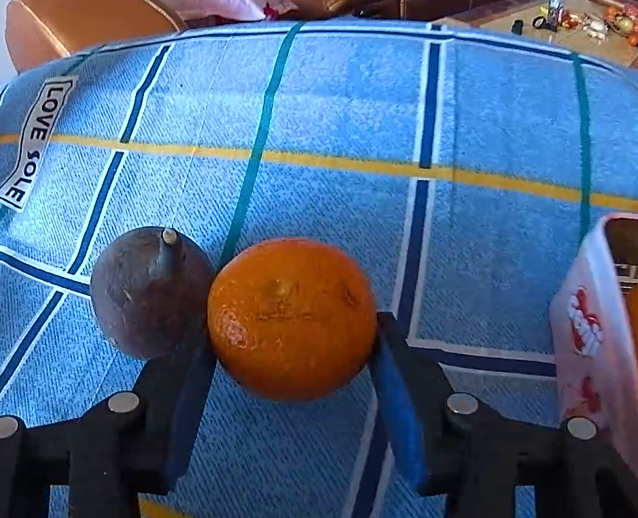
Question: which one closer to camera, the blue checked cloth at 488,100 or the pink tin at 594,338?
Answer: the pink tin

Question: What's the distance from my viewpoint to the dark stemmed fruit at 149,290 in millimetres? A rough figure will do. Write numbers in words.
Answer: one hundred twenty-nine millimetres

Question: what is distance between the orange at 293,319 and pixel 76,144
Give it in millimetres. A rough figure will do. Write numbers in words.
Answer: one hundred eighty-nine millimetres

